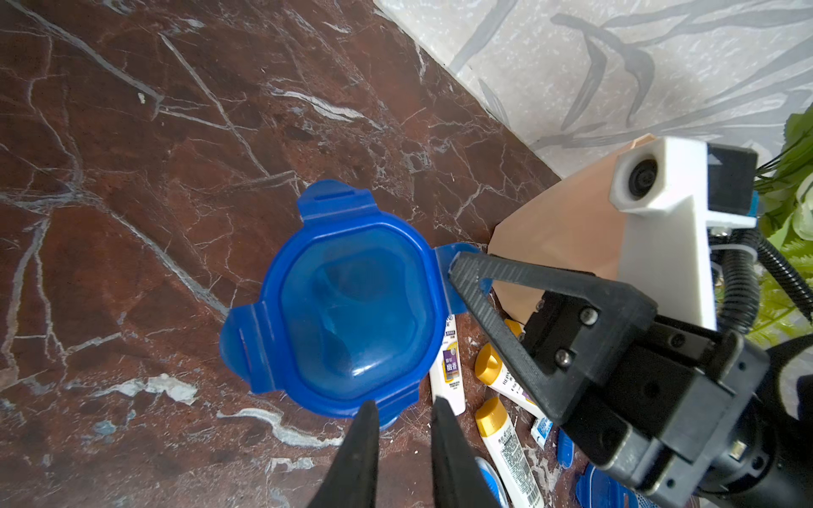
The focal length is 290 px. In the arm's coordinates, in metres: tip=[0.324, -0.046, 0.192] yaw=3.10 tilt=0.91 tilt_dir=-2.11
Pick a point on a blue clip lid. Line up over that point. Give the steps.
Blue clip lid: pixel (337, 339)
Where the gripper would land: (354, 395)
Gap right in the image: about -0.011 m
Gap up in the image: about 0.023 m
Image right, in the arm's axes = (cos(yaw), sin(yaw)) = (cos(3.10), sin(3.10)) = (-0.999, 0.042)
Image up, in the arm's axes = (-sin(yaw), cos(yaw)) = (-0.042, -0.999)
Move = gap right * image right + gap up * image up = -0.011 * (-0.999, 0.042) + 0.023 * (-0.042, -0.999) = (0.010, -0.023) m
Target = tip + move = (0.324, -0.046) + (0.010, -0.023) = (0.334, -0.069) m
Length of the move = sqrt(0.010^2 + (-0.023)^2) = 0.025 m
Lined up before the move (within 0.02 m)? 0.025 >= 0.02, so no
